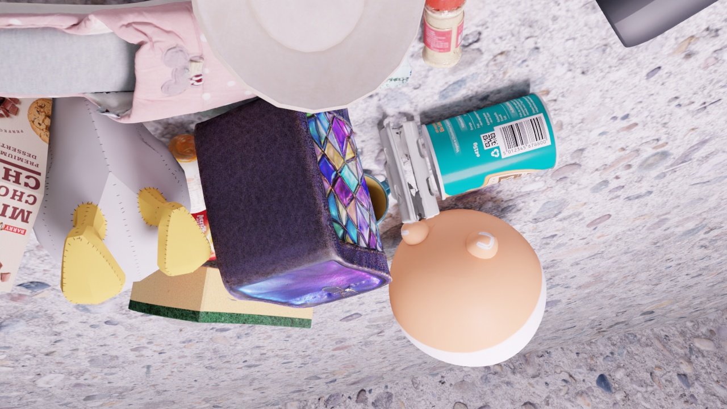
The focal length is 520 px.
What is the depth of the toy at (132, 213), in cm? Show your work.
Edges: (82, 98), (82, 303)
Physical size parallel to the image plane ≈ 20.7 cm
Apparent size = 303 − 98 = 205 px
Distance from the camera = focal length × physical size / apparent size = 520 × 20.7 / 205 = 52.5 cm
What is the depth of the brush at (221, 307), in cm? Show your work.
Edges: (129, 297), (312, 310)
Physical size parallel to the image plane ≈ 29.8 cm
Apparent size = √((312 − 129)² + (310 − 297)²) = 183 px
Distance from the camera = focal length × physical size / apparent size = 520 × 29.8 / 183 = 84.7 cm
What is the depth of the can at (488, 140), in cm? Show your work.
Edges: (431, 163), (552, 127)
Physical size parallel to the image plane ≈ 16.0 cm
Apparent size = √((552 − 431)² + (163 − 127)²) = 126 px
Distance from the camera = focal length × physical size / apparent size = 520 × 16.0 / 126 = 66.0 cm
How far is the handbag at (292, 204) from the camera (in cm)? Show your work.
Edges: (259, 99), (314, 306)
Physical size parallel to the image plane ≈ 22.7 cm
Apparent size = √((314 − 259)² + (306 − 99)²) = 214 px
Distance from the camera = focal length × physical size / apparent size = 520 × 22.7 / 214 = 55.2 cm
